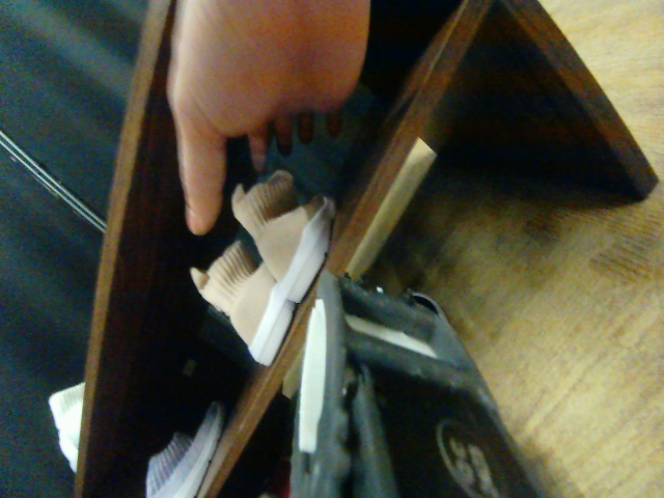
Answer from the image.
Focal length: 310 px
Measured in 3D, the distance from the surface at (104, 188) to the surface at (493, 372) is 57.9 centimeters.
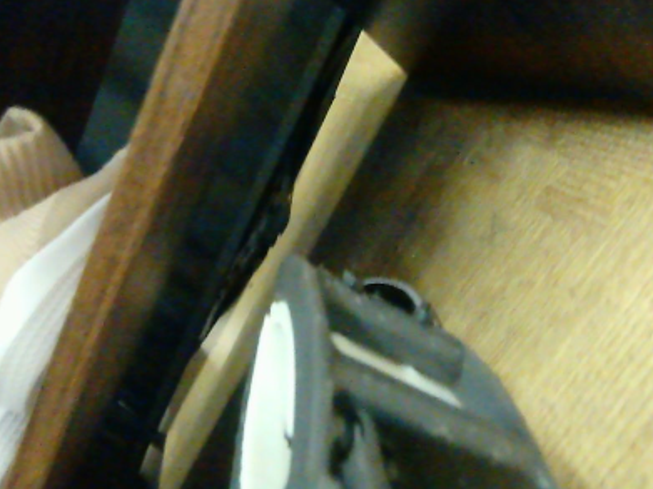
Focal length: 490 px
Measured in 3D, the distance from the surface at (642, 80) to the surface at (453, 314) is 8.9 centimeters.
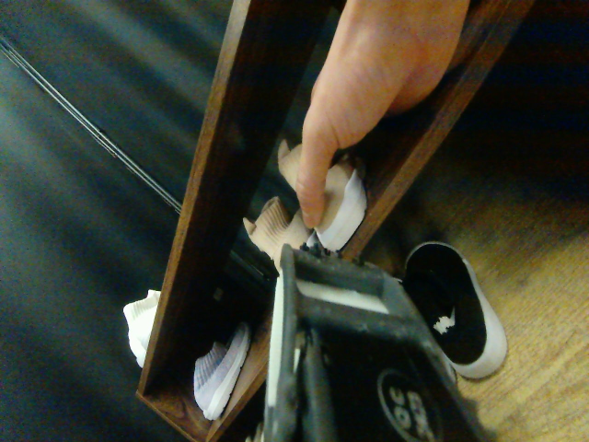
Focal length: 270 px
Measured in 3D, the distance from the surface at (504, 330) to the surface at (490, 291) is 2.8 centimeters.
